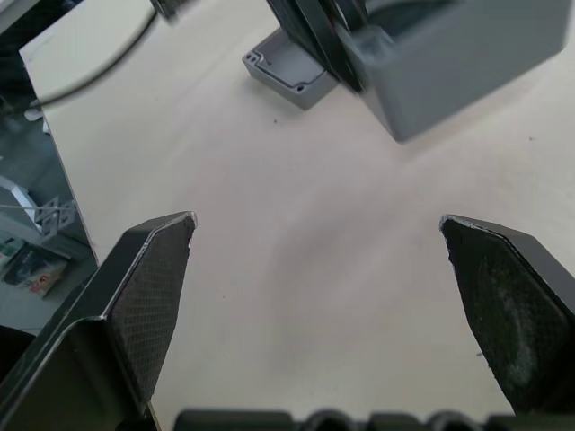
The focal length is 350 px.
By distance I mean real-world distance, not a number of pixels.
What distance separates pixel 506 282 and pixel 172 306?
0.075m

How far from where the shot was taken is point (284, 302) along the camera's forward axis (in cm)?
17.3

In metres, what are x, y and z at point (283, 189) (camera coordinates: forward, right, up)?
(0.208, -0.002, 0.014)

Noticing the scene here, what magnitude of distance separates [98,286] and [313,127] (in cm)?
18.4

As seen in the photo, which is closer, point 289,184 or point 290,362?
point 290,362

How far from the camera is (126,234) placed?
0.076 meters

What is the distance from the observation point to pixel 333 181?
0.647ft

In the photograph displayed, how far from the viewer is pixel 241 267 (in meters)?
0.191

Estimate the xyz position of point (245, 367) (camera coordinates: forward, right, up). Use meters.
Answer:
(0.164, -0.019, -0.073)

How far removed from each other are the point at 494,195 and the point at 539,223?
0.84 inches

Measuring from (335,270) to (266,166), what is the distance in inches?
3.39

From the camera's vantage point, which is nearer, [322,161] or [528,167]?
[528,167]

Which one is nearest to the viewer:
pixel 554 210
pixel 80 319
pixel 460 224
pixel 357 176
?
pixel 80 319

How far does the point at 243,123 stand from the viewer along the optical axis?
0.831 feet

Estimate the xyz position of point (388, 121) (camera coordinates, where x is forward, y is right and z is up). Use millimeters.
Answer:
(112, 33, 29)

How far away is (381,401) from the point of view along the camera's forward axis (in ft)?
0.441

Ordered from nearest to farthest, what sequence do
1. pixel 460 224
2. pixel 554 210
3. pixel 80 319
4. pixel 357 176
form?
pixel 80 319 → pixel 460 224 → pixel 554 210 → pixel 357 176

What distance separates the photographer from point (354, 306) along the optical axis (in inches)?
6.24

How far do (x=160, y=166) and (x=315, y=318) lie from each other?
0.171 metres

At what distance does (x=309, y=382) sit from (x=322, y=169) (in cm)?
11.4

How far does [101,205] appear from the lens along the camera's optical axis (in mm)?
267

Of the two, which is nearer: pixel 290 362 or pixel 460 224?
pixel 460 224

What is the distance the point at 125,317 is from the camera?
62mm
